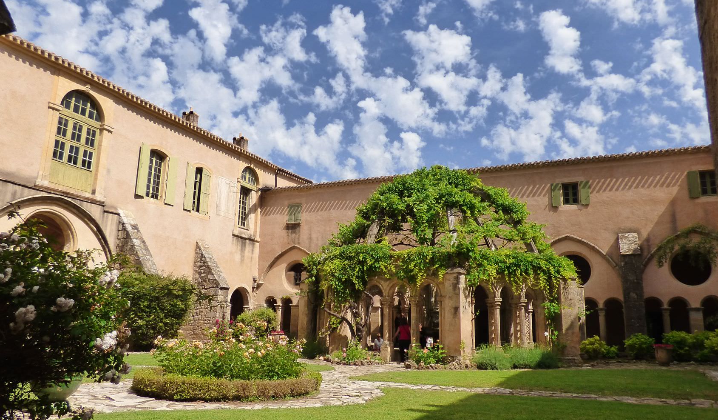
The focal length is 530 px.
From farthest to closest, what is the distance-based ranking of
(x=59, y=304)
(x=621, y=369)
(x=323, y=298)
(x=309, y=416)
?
(x=323, y=298), (x=621, y=369), (x=309, y=416), (x=59, y=304)

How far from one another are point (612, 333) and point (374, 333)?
32.1ft

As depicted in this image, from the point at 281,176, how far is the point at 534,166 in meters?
13.1

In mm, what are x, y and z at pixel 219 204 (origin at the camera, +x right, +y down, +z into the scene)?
(-6267, -251, 23683)

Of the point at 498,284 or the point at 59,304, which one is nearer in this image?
the point at 59,304

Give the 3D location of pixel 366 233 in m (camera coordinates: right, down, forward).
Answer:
(0.25, 0.82, 18.27)

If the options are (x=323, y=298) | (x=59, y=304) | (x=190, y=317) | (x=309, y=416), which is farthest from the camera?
(x=190, y=317)

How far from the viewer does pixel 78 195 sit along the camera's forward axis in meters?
17.2

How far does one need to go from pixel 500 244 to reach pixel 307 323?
9.05m

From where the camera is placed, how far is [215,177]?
23.6 metres

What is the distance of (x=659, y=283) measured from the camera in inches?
753

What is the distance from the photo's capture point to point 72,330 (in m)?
3.38

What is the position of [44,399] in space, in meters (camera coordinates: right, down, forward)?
(-2.08, 1.25, 3.45)

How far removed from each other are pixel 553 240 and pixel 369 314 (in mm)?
8038

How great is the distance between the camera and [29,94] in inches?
632

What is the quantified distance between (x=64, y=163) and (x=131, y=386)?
10.8 metres

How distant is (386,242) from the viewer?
16569 millimetres

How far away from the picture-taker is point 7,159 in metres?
15.3

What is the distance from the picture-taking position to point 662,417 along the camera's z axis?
270 inches

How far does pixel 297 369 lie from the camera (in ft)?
30.2

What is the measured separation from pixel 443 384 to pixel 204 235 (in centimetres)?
1506

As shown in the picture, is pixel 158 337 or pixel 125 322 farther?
pixel 125 322

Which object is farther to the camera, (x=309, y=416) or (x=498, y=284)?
(x=498, y=284)
